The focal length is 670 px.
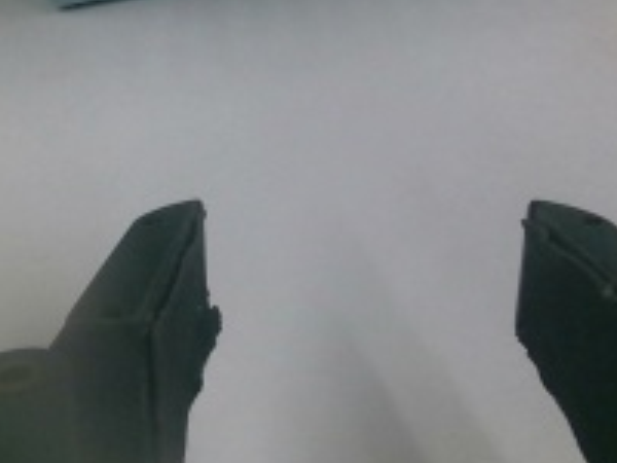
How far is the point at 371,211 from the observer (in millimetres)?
187

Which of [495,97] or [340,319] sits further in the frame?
[495,97]

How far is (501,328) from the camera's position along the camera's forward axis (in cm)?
16.5

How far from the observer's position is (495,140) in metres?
0.20

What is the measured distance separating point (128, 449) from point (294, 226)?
114mm

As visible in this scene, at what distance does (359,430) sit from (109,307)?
91mm

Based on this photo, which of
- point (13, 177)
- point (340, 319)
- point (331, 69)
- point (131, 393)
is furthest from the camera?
point (331, 69)

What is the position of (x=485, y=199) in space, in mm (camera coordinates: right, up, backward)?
(50, 9, -189)

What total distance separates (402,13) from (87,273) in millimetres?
145

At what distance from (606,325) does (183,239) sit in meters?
0.05

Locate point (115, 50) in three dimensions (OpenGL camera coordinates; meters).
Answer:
(-0.067, 0.063, -0.231)

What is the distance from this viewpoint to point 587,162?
0.20 meters

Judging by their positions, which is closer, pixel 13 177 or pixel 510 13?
pixel 13 177

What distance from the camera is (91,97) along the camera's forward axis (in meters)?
0.22

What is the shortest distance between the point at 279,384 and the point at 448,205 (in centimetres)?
7.0

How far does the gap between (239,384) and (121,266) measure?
8.1cm

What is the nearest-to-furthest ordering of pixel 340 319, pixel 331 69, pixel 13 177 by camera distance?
1. pixel 340 319
2. pixel 13 177
3. pixel 331 69

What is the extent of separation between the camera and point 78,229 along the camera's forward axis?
7.23 inches

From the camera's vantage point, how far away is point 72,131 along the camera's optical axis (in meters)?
0.21

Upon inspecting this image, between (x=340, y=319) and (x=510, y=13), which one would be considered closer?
(x=340, y=319)

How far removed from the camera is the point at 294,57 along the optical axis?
0.748 ft

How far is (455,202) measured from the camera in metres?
0.19

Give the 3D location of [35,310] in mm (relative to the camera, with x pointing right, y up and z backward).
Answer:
(-69, -20, -168)
